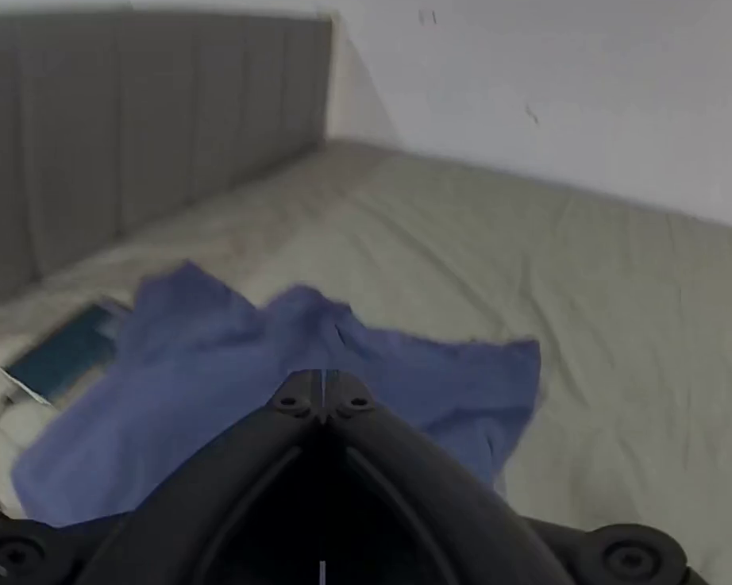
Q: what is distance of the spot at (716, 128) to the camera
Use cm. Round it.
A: around 96 centimeters
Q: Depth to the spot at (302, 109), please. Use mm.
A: around 1043 millimeters
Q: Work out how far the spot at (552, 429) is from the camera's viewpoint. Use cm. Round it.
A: around 43 centimeters
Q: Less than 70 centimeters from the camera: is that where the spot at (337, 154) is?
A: no
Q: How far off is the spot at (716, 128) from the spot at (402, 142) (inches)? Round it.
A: around 36 inches
